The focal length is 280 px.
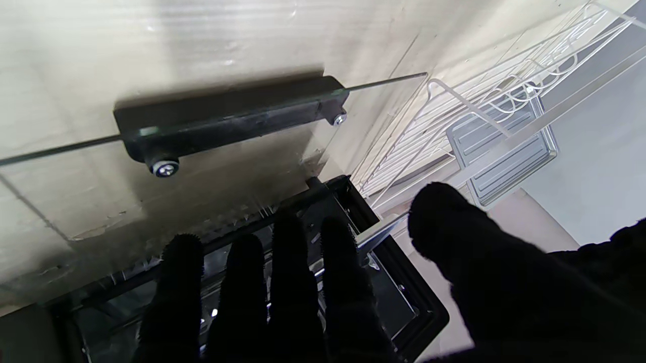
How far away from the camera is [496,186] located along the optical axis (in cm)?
44.7

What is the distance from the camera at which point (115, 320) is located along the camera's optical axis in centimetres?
18.7

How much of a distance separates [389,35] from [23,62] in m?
0.18

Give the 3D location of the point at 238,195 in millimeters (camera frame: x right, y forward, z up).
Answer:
(-68, 257, -14)

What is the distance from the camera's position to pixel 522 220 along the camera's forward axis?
781mm

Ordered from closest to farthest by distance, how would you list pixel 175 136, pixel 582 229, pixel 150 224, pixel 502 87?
pixel 175 136
pixel 150 224
pixel 502 87
pixel 582 229

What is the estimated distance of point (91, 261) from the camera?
20.6cm

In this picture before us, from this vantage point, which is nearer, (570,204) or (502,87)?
(502,87)

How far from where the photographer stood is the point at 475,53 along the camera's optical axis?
287 mm

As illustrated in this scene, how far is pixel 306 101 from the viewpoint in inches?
5.92

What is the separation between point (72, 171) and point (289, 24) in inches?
4.92

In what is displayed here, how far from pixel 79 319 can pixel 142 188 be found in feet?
0.33

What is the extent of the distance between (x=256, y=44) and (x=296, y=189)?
218 mm

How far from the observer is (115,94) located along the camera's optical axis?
4.38 inches

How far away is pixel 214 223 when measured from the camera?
27.4 cm

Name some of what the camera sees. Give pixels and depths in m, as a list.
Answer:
- black door handle (227, 124): 0.129 m

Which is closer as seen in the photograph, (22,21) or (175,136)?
(22,21)

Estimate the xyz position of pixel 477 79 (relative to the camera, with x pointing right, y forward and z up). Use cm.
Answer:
(21.7, 35.9, 13.2)
